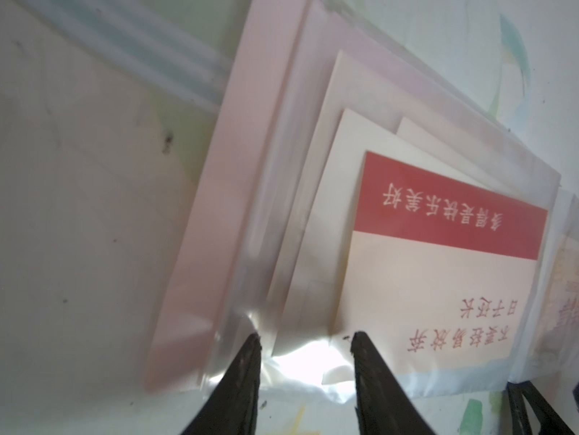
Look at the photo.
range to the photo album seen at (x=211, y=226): 8.3 cm
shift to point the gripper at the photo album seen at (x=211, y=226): Left 3.4 cm / up 4.6 cm
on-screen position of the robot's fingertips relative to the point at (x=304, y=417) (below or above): Above
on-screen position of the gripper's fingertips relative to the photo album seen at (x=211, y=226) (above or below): Below
